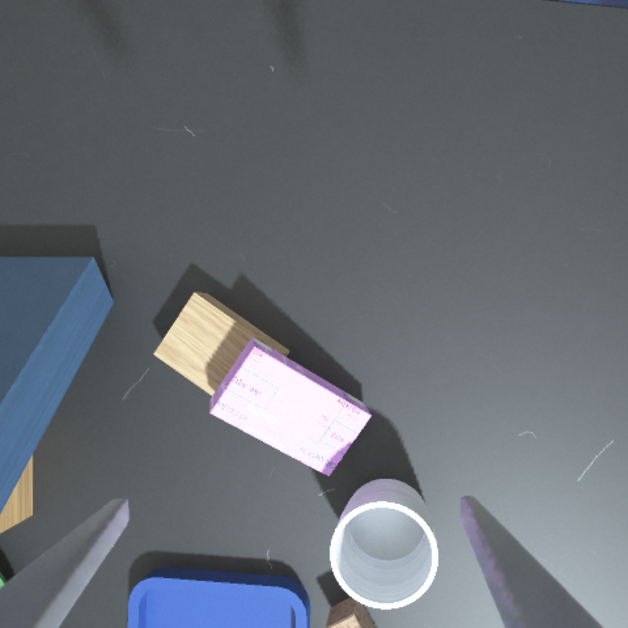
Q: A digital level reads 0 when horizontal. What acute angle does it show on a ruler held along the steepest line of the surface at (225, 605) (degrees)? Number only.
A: 0
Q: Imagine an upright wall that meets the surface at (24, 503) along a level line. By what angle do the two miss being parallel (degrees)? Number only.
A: 0
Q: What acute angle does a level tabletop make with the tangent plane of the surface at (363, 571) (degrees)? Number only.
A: 87
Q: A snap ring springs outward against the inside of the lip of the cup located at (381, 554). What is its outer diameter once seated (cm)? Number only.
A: 4.9
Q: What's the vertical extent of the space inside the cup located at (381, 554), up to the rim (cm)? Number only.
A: 4.5
